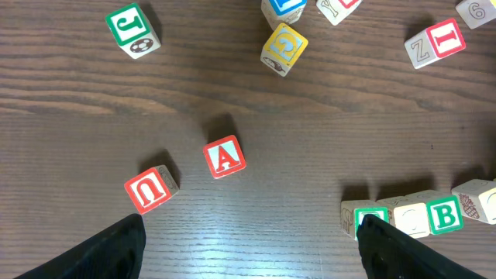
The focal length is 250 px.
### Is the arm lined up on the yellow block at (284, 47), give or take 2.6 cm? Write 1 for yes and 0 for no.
0

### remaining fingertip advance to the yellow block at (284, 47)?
About 16 cm.

